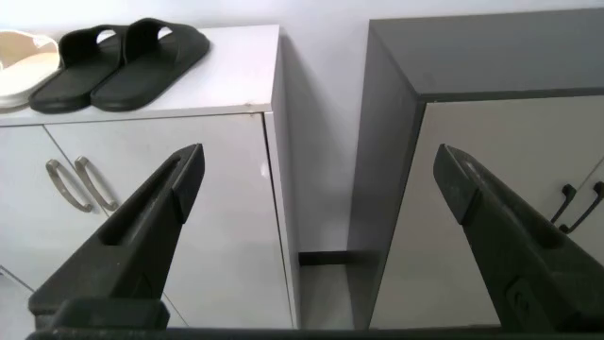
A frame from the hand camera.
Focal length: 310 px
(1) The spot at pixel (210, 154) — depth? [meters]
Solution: about 0.45 m
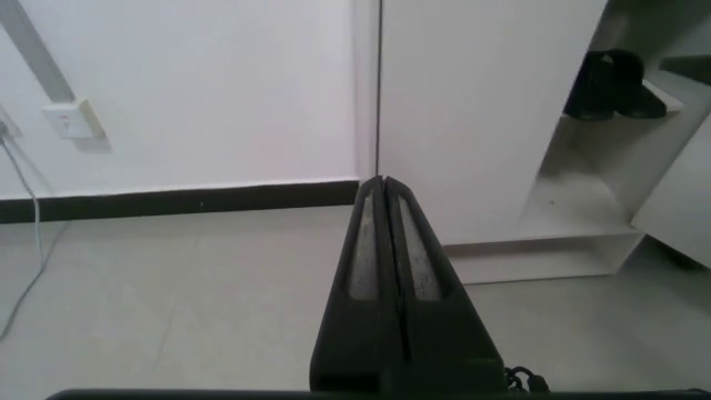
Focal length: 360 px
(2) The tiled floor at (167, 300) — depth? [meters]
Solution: about 0.77 m
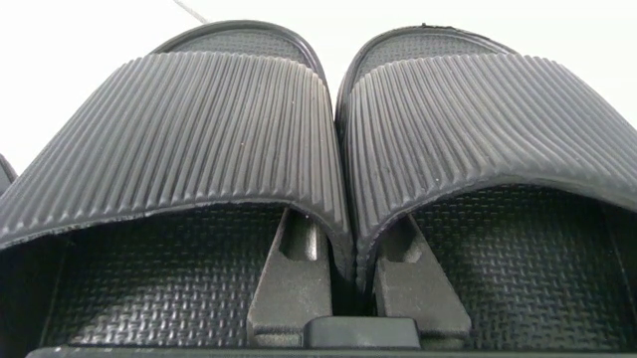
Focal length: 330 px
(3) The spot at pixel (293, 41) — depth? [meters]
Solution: about 0.14 m
